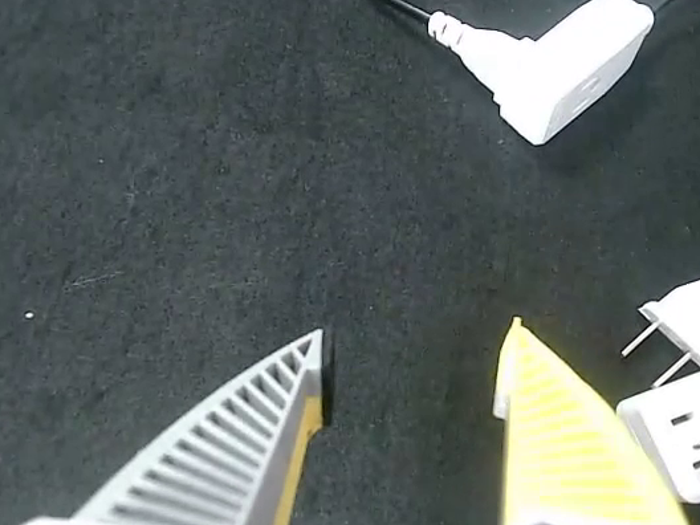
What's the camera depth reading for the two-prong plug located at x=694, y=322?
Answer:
176 mm
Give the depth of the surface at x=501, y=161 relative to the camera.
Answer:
209 mm
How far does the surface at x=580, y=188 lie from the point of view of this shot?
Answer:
204 mm
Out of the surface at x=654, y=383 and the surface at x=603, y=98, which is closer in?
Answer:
The surface at x=654, y=383
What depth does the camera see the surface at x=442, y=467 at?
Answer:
183 mm
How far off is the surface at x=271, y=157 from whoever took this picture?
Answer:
217 mm
